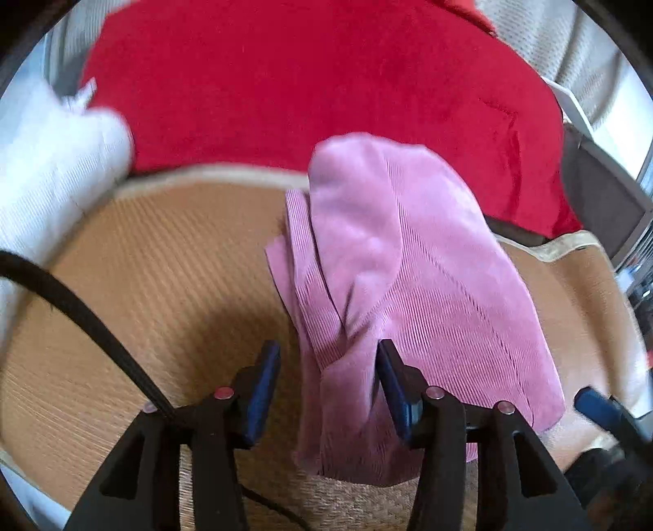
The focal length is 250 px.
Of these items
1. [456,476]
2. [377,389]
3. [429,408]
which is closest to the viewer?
[456,476]

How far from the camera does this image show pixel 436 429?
6.1cm

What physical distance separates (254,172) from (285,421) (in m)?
0.345

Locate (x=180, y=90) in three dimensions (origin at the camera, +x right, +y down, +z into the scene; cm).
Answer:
(-25.2, -32.7, 28.0)

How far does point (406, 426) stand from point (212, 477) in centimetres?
6.0

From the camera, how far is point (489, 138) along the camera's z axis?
35.6 cm

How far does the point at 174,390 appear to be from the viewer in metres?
0.173

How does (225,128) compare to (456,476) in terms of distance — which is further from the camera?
(225,128)

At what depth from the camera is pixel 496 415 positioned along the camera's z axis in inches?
2.54

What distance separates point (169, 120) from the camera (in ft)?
0.997

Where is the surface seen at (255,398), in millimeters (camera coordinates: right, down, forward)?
(-25, 40, 79)

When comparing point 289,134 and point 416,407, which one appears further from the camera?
point 289,134

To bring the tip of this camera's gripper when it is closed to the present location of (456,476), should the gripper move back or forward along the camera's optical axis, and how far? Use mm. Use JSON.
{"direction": "back", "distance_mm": 88}

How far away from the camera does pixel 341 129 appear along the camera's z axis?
0.350 meters

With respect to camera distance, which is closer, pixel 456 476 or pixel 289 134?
pixel 456 476

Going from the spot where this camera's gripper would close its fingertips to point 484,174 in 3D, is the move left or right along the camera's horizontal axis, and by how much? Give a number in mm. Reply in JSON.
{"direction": "right", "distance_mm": 307}

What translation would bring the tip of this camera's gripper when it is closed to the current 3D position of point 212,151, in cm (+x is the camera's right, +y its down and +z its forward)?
(-19.2, -25.2, 21.5)

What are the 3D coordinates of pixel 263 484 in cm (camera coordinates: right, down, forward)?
(-5.1, 15.7, 14.6)

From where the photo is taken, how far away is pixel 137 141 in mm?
308

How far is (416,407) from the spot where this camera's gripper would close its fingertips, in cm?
6.5

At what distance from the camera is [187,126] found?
1.033 feet

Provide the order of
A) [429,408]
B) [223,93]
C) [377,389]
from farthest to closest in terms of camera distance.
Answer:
1. [223,93]
2. [377,389]
3. [429,408]

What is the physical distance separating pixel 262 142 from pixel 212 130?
91mm

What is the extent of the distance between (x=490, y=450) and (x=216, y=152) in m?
0.463

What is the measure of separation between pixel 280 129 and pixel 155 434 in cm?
40.7

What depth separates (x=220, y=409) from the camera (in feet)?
0.225
